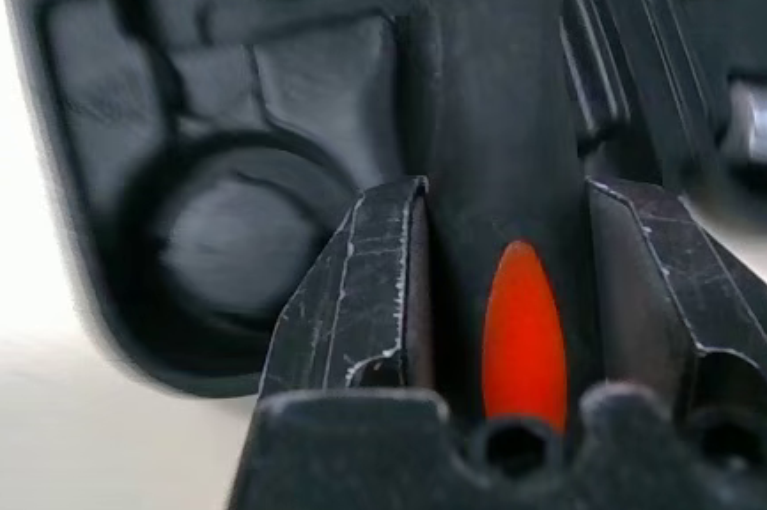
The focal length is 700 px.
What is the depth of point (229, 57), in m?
0.147
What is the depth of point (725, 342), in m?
0.063
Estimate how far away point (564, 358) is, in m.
0.087
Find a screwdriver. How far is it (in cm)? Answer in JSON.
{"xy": [509, 216], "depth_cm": 9.3}
